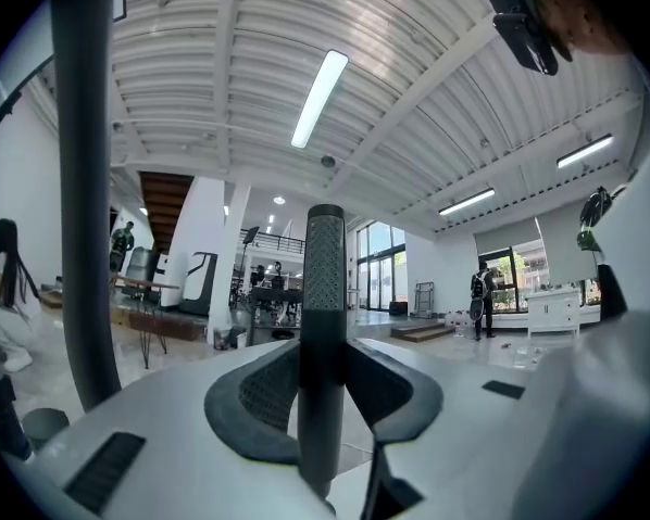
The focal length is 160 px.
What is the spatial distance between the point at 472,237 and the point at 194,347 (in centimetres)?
631.9

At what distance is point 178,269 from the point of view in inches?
83.95

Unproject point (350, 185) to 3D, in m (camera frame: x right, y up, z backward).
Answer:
(0.502, 1.467, -3.025)

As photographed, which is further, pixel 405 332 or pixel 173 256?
pixel 405 332

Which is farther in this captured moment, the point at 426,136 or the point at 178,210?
the point at 178,210

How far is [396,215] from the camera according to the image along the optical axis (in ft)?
12.75

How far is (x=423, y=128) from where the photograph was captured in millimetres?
1635

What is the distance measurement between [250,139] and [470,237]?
5562 millimetres

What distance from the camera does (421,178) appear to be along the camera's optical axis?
258.7 cm

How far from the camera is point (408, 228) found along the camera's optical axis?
408.6cm

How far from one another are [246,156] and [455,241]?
5571 millimetres

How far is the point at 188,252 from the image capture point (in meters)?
2.39

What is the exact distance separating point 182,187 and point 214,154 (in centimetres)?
113.9

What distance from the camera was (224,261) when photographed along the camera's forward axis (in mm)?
2174

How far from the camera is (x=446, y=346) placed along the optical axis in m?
2.30

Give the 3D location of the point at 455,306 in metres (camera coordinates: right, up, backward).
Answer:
(3.683, -1.312, -3.829)

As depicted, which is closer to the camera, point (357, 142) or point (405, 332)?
point (357, 142)
